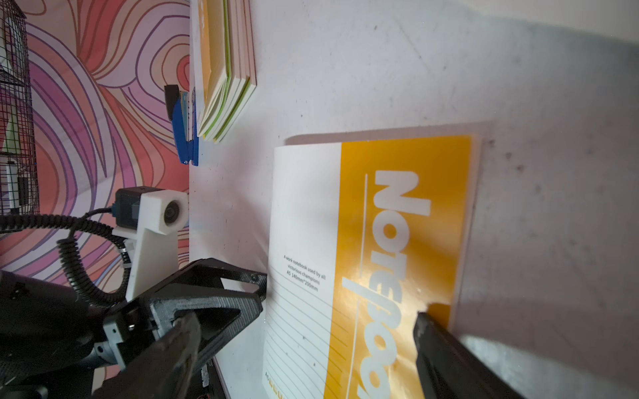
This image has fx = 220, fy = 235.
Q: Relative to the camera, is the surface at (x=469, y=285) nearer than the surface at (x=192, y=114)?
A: yes
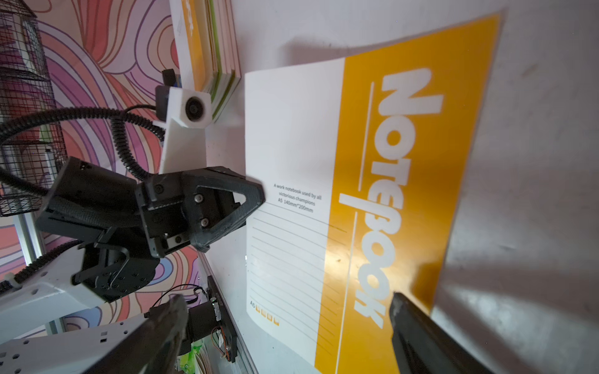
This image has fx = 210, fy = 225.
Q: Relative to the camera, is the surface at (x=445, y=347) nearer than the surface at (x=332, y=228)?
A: yes
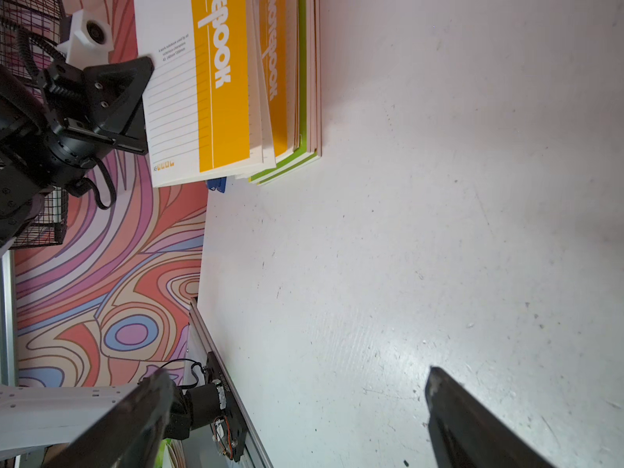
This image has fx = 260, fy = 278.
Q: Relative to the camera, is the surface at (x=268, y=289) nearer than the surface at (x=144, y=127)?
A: no
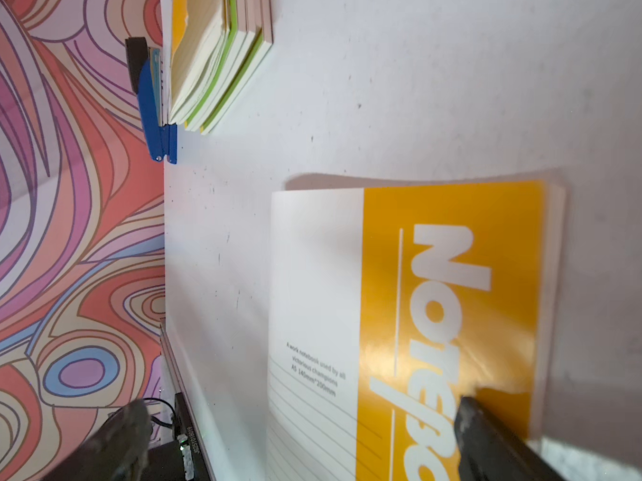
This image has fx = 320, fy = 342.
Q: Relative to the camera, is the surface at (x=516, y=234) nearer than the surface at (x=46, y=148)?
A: yes
